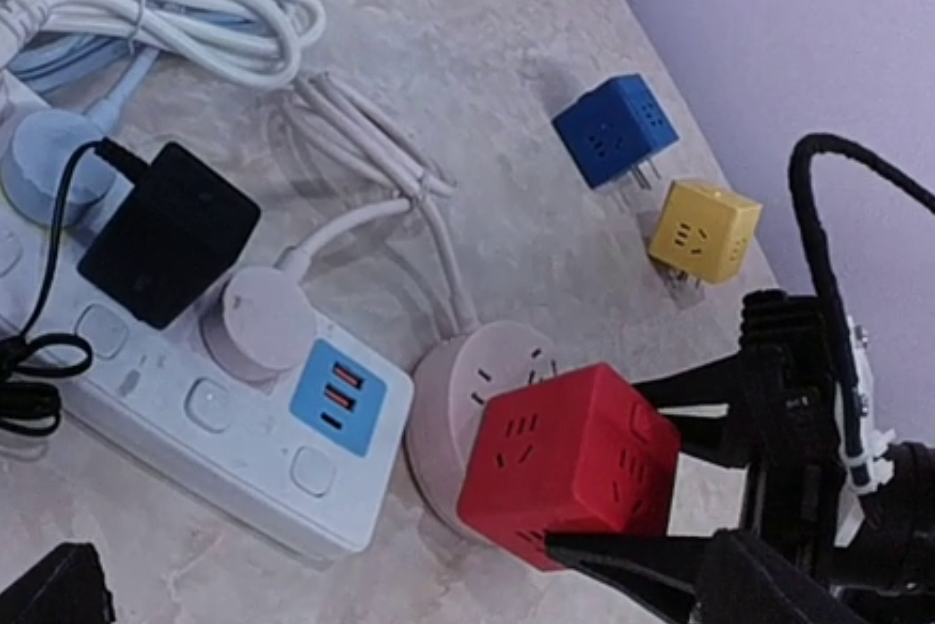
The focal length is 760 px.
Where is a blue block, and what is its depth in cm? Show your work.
Position in the image: (615, 125)
Endpoints: (592, 91), (636, 164)
Span in pixels = √((636 − 592)² + (164 − 91)²) = 85 px
Physical span ≈ 5.9 cm
Distance = focal length × physical span / span in pixels = 760 × 5.9 / 85 = 52.8 cm
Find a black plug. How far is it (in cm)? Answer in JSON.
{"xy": [184, 225], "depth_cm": 19.7}
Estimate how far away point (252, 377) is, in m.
0.239
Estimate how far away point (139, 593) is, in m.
0.212
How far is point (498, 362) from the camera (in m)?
0.326
